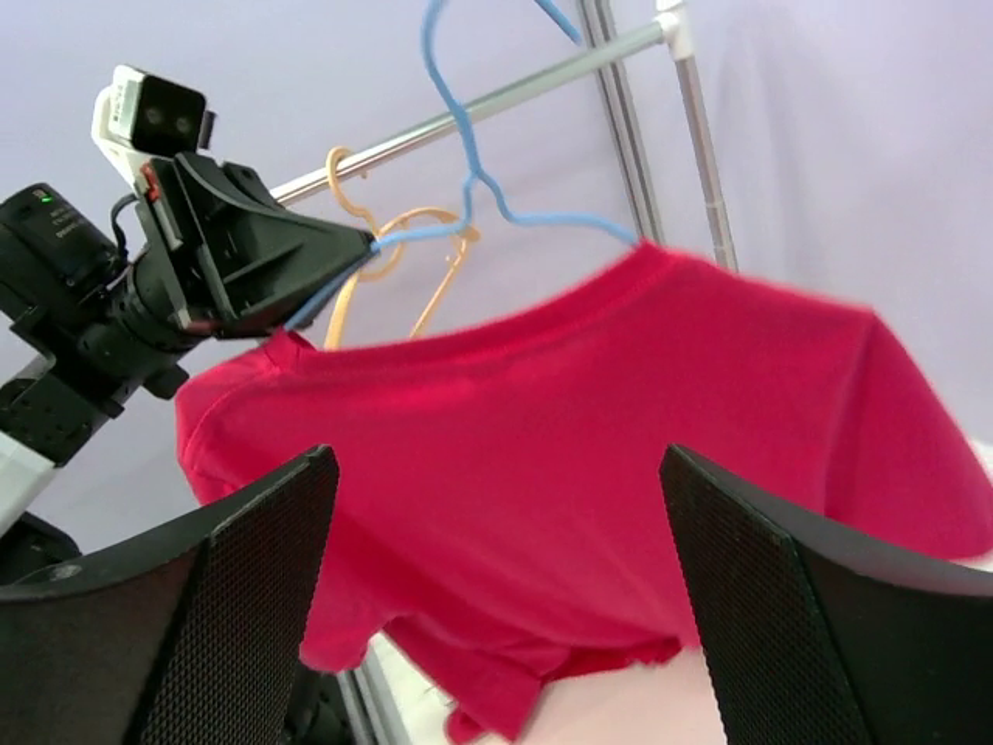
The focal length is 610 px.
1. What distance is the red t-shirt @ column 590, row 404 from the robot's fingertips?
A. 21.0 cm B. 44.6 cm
A. 21.0 cm
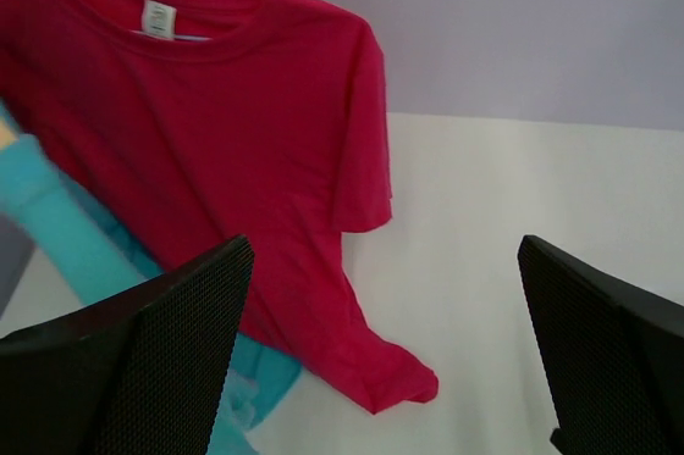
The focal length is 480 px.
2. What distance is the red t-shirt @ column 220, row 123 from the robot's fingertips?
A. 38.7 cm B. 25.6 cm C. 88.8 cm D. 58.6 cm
A. 38.7 cm
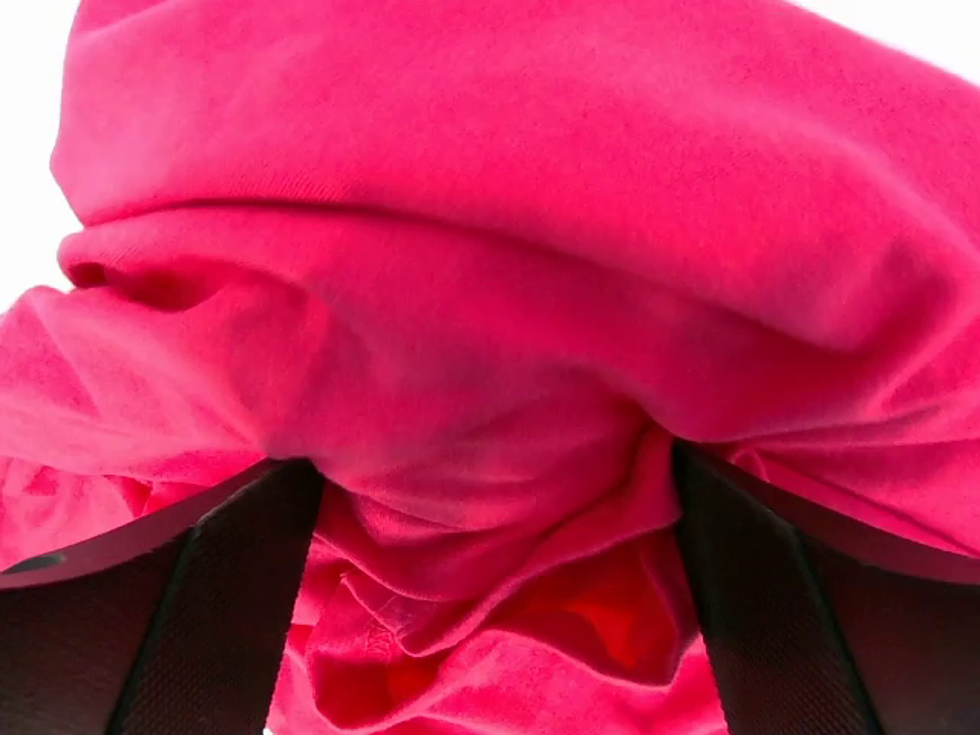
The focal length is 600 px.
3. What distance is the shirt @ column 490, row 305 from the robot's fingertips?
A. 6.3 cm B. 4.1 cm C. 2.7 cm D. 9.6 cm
A. 6.3 cm
